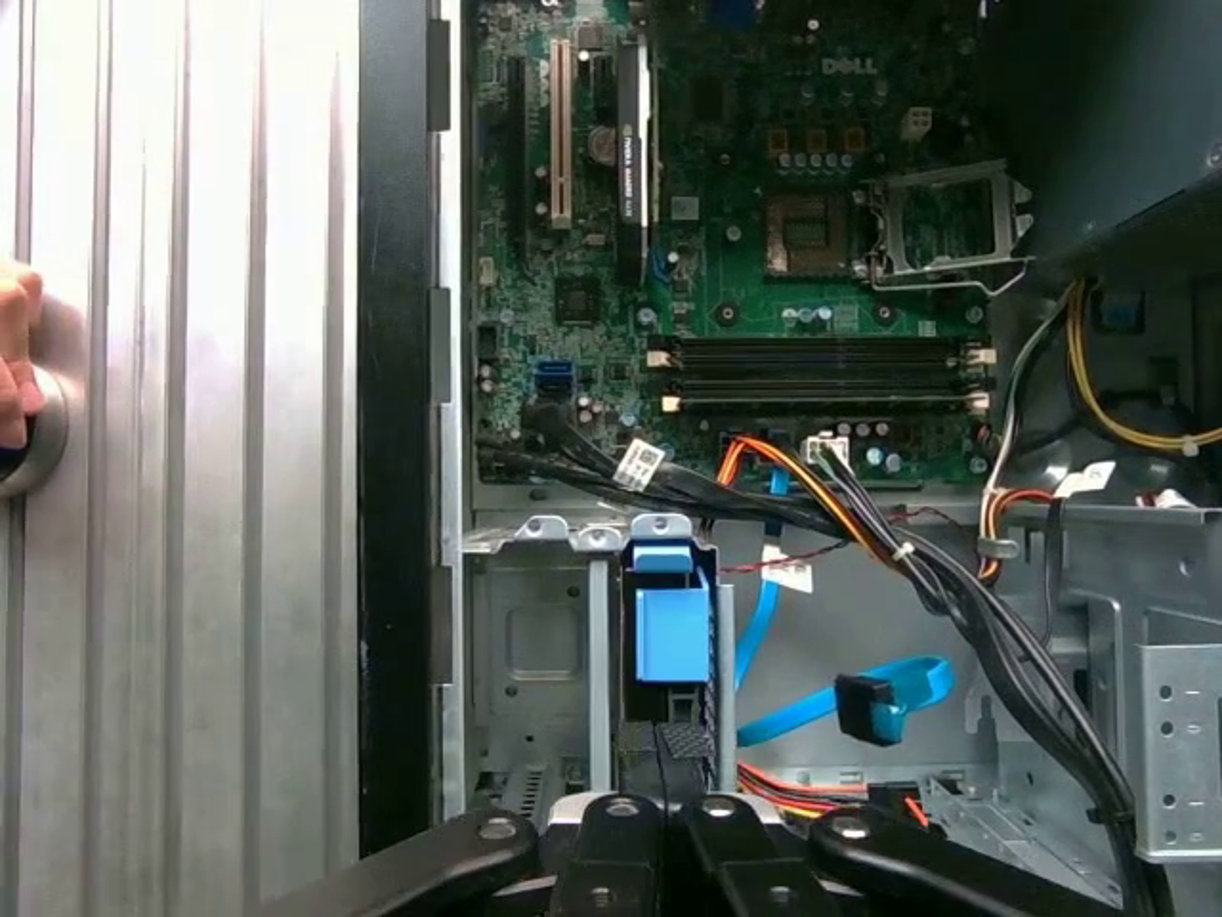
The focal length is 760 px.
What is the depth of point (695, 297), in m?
0.360
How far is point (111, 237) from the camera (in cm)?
38.0
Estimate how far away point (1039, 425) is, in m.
0.367
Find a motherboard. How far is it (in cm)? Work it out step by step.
Location: (745, 205)
Opposite edges: (476, 243), (1012, 243)
Apparent size = 1012 - 476 = 536 px
Real size ≈ 24.5 cm
Depth = focal length × real size / apparent size = 760 × 24.5 / 536 = 34.7 cm
